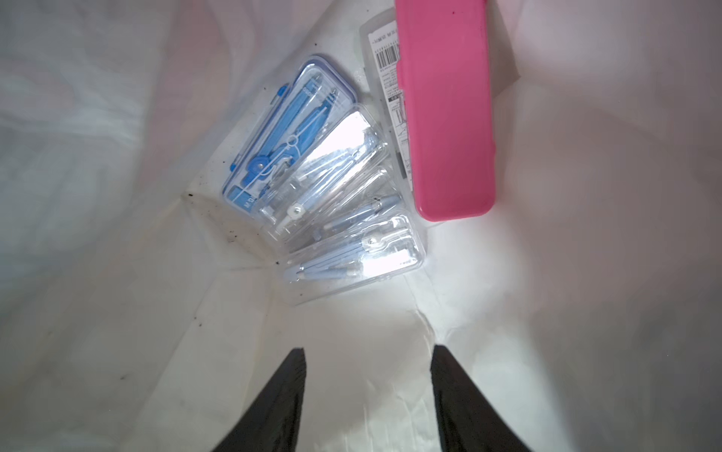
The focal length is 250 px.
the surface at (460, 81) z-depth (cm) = 15.6
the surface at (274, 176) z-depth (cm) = 23.1
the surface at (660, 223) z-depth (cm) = 15.6
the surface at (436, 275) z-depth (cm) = 21.6
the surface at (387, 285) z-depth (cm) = 23.6
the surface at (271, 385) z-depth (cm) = 7.6
